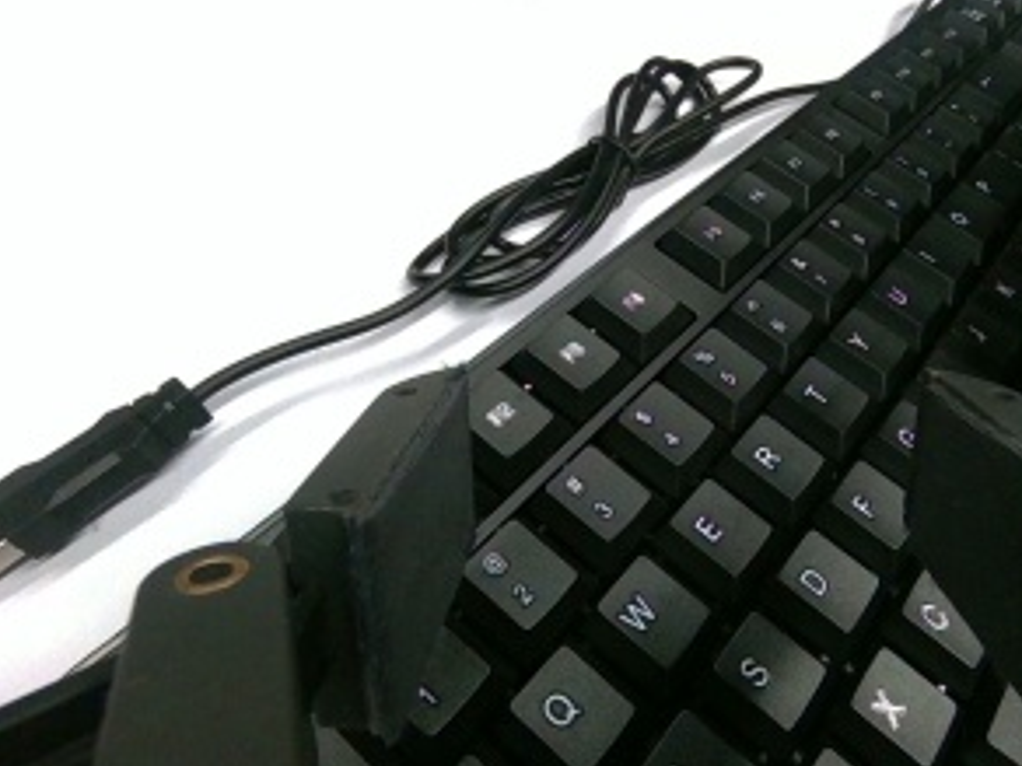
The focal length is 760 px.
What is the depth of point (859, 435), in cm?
15.0
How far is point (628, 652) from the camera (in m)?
0.115
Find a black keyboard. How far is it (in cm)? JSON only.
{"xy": [705, 641], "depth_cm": 11.9}
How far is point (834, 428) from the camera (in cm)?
14.4
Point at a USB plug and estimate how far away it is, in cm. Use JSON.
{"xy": [40, 505], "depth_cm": 12.2}
